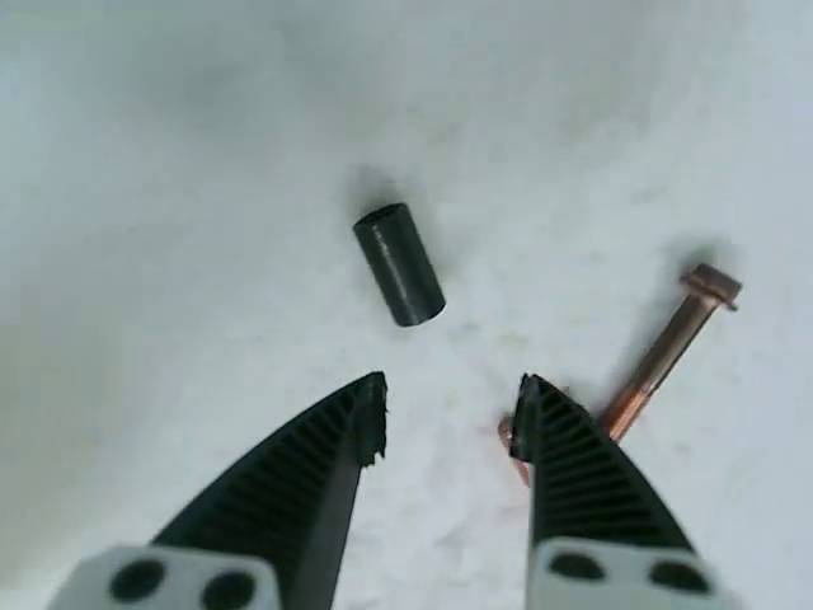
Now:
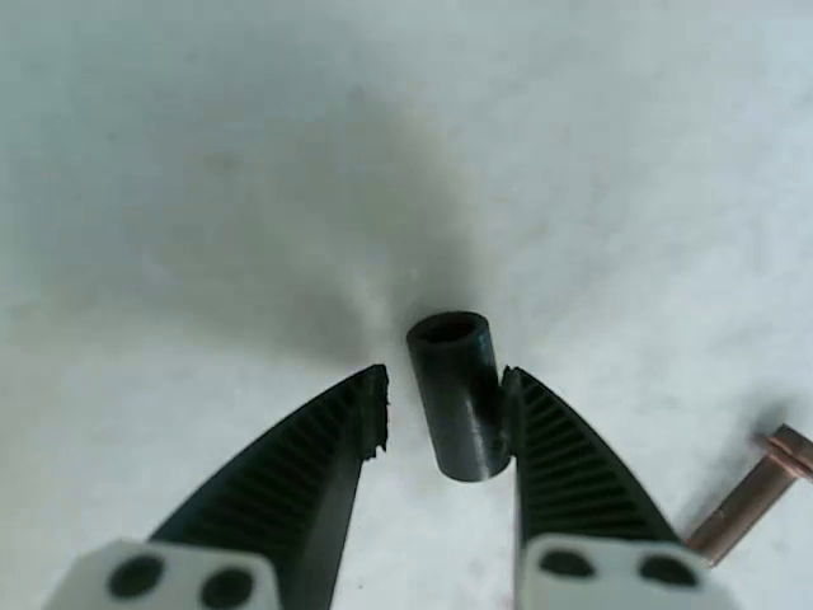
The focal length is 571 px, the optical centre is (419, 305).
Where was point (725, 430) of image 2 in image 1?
[650, 276]
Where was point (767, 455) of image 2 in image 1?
[690, 292]
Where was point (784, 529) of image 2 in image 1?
[730, 360]
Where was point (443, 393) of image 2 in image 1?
[383, 256]
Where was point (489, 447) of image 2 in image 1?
[426, 293]
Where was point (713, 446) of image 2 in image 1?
[640, 291]
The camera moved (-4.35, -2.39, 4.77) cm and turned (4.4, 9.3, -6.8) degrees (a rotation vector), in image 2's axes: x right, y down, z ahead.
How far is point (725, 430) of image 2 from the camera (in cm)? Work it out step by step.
Same point in image 1: (650, 276)
Lens distortion: small
With the camera's turn undone = (650, 276) rotated by (-4.4, -9.3, 6.8) degrees = (547, 341)
Shift in x = 547 - 725 = -178 px
Pixels from centre = 547 - 419 = 128 px
Depth = (focal length × move right - pixels from centre × move ahead) / shift = (571 × (-4.35) - 128 × 4.77) / (-178) = (-2483.85 - 610.56) / (-178) = -3094.41 / (-178) = 17.4 cm
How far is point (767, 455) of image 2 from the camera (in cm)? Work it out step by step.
Same point in image 1: (690, 292)
Lens distortion: small
With the camera's turn undone = (690, 292) rotated by (-4.4, -9.3, 6.8) degrees = (582, 360)
Shift in x = 582 - 767 = -185 px
Pixels from centre = 582 - 419 = 163 px
Depth = (focal length × move right - pixels from centre × move ahead) / shift = (571 × (-4.35) - 163 × 4.77) / (-185) = (-2483.85 - 777.51) / (-185) = -3261.36 / (-185) = 17.6 cm
